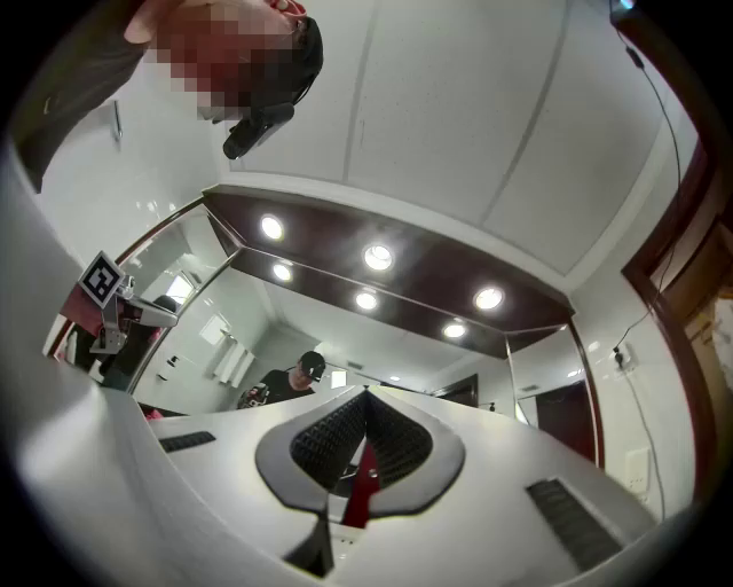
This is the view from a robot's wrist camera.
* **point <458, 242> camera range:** 61 cm
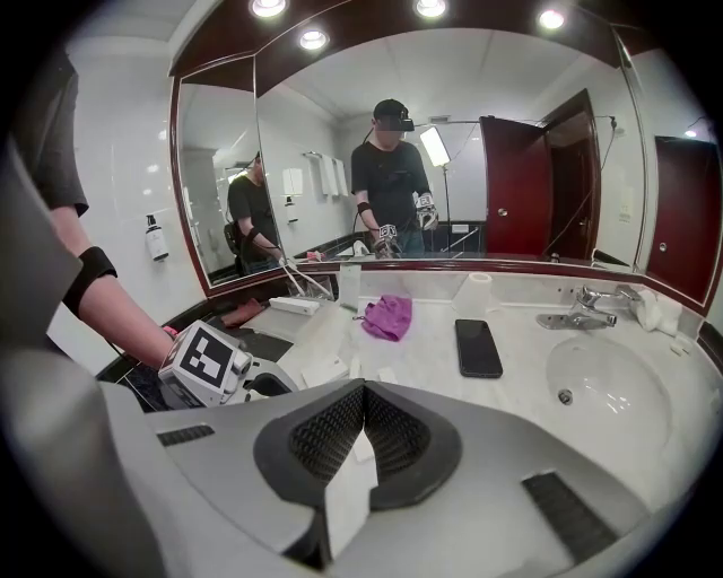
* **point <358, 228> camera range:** 196 cm
